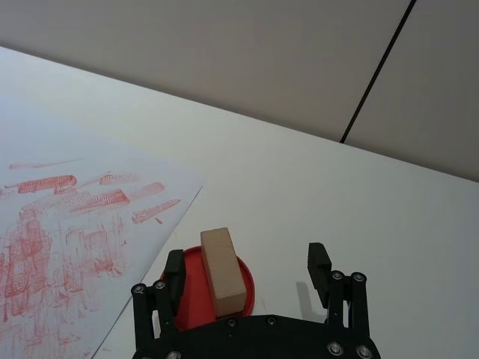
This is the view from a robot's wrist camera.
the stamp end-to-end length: 0.052 metres
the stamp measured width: 0.019 metres
